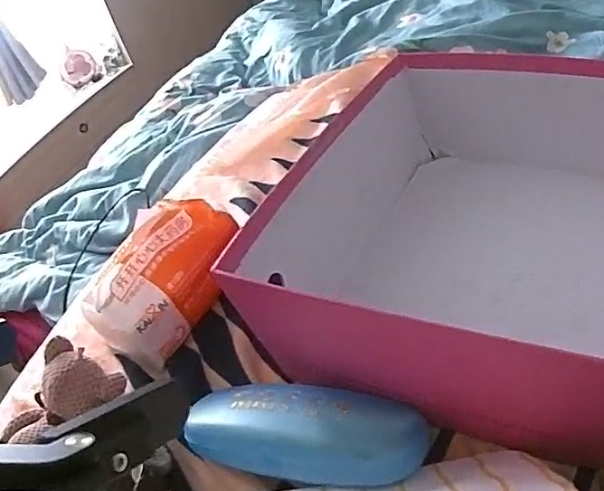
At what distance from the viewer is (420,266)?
15.24 inches

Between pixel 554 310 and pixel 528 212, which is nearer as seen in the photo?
pixel 554 310

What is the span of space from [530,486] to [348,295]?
0.212 m

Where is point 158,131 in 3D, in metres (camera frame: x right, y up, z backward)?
(-0.288, 0.229, -1.066)

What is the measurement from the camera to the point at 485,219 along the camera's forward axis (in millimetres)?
398

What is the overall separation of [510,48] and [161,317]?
0.741 meters

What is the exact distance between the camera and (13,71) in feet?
7.200

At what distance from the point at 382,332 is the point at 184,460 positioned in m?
0.185

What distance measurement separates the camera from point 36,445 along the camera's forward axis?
0.384 ft

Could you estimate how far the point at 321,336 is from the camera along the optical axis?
0.925ft

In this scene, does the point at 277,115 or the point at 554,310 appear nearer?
the point at 554,310

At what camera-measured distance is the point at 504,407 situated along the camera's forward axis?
23.6cm

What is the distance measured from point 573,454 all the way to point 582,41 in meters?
0.807

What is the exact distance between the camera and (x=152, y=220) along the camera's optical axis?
0.446 metres

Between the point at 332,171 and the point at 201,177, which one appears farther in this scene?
the point at 201,177

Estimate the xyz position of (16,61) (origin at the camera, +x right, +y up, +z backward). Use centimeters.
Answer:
(-132.1, 86.2, -219.4)

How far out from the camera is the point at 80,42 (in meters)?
2.374

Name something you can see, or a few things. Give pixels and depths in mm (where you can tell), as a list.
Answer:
- blue glasses case (306,436)
- brown plush (76,386): 371 mm
- empty pink box (505,372): 215 mm
- orange tissue pack (162,287): 405 mm
